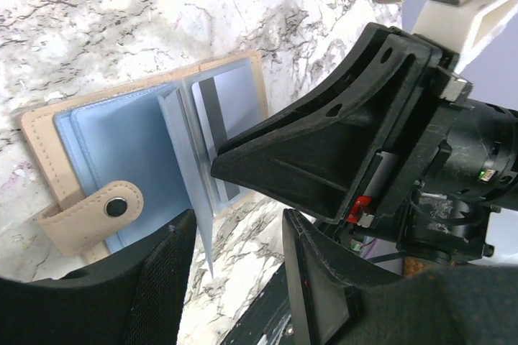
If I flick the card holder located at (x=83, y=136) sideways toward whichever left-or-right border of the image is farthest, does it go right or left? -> Right.
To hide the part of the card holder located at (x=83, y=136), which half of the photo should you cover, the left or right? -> Left.
